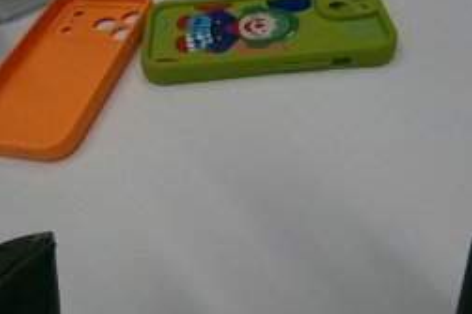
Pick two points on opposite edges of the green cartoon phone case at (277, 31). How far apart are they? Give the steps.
Physical size ≈ 14.8 cm
Edge pixels: (144, 44), (389, 22)
Apparent size = √((389 − 144)² + (44 − 22)²) = 246 px
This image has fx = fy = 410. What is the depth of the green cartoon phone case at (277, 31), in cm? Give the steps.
Depth = focal length × physical size ÷ apparent size = 410 × 14.8 ÷ 246 = 24.7 cm
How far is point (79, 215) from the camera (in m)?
0.20
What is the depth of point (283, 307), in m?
0.16
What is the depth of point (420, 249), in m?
0.17
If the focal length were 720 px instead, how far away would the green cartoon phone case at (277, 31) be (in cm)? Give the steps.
Depth = focal length × physical size ÷ apparent size = 720 × 14.8 ÷ 246 = 43.3 cm
